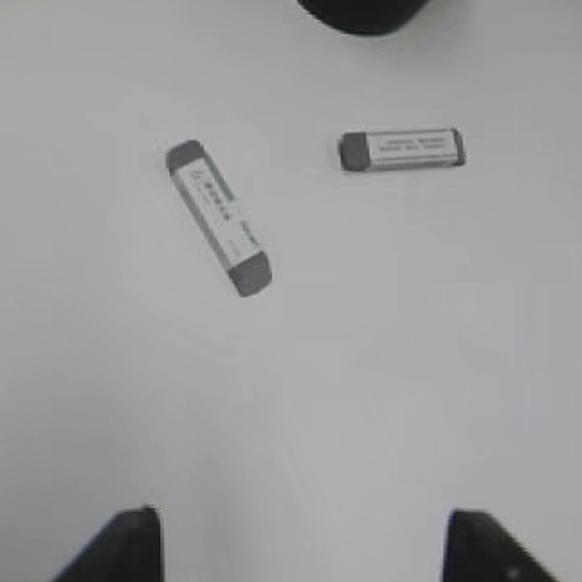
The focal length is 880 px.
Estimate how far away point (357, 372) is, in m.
0.367
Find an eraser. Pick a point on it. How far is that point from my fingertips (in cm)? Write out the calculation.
Where the fingertips would meet: pixel (299, 570), depth ≈ 12.0 cm
Eraser: pixel (204, 190), depth ≈ 34.9 cm
Ahead = object depth − fingertip depth = 34.9 − 12.0 = 22.9 cm
Right of the fingertips ≈ -3.3 cm
Down from the fingertips ≈ -9.0 cm
Distance = √(ahead² + right² + down²) = √(22.9² + (-3.3)² + (-9.0)²) = 24.8 cm
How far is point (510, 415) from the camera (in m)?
0.389
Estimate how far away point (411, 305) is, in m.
0.383
